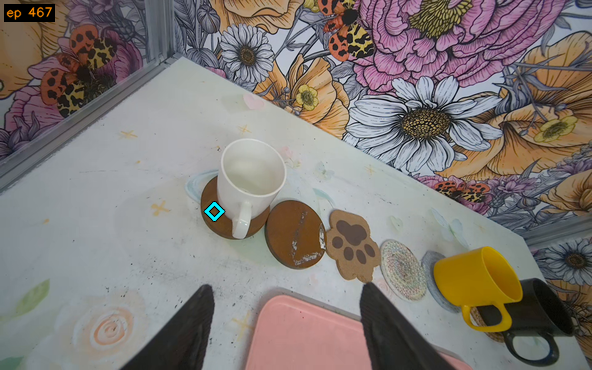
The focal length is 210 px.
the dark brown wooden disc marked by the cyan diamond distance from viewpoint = 31 centimeters
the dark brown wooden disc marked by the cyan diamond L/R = Left
